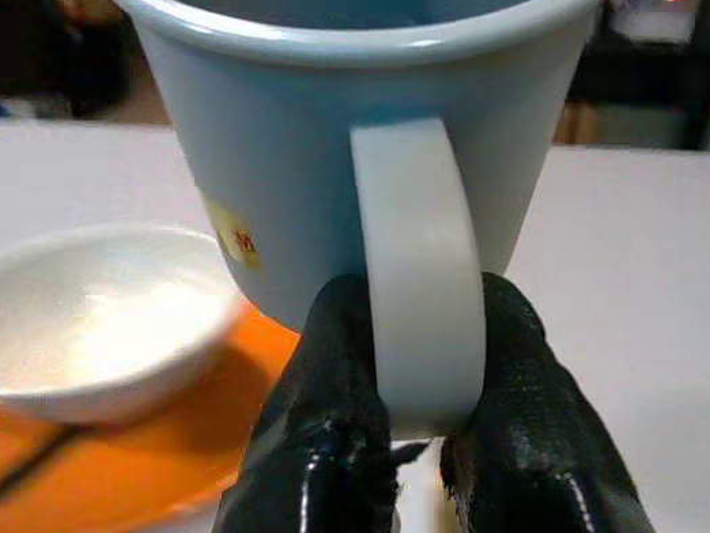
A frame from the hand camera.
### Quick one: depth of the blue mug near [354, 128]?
Approx. 7.3 centimetres

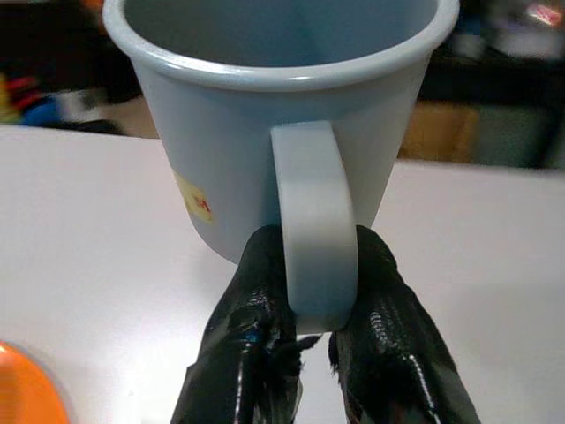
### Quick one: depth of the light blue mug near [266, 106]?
Approx. 7.1 centimetres

